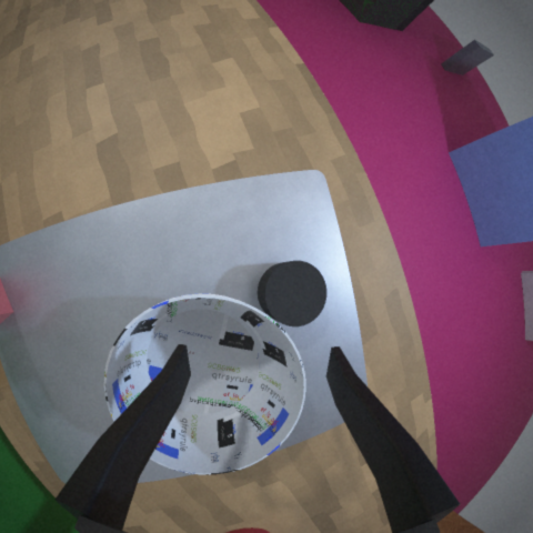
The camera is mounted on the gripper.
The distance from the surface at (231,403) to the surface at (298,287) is 13.4cm.
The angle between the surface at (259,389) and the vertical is 28 degrees.
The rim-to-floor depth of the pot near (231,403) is 7.3cm.
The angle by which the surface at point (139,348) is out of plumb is 24 degrees.
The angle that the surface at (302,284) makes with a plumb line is 90 degrees.
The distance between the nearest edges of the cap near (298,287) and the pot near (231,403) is 1.0cm.
